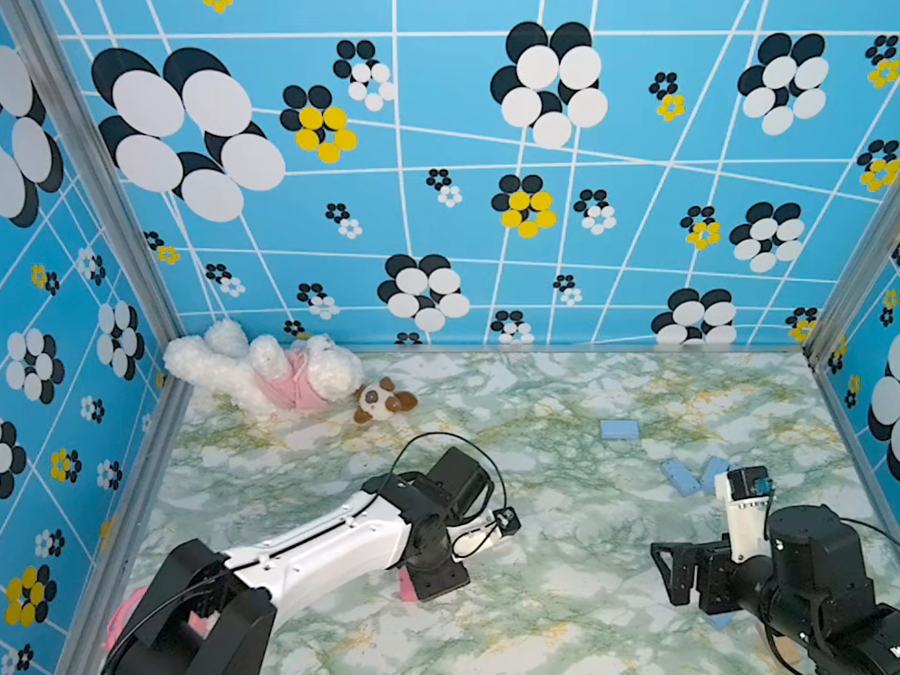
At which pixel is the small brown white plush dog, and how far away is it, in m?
(379, 401), 1.112 m
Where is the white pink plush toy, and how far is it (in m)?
(263, 377), 1.036 m
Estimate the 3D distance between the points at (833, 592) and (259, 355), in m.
0.791
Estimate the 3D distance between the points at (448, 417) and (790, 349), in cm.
66.1
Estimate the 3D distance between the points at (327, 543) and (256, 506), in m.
0.513
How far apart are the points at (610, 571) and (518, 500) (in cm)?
17.3
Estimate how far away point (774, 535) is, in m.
0.572
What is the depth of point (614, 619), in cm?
90.9
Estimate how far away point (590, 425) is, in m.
1.118
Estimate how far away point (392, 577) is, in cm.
94.5
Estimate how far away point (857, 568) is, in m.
0.551
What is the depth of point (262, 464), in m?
1.069
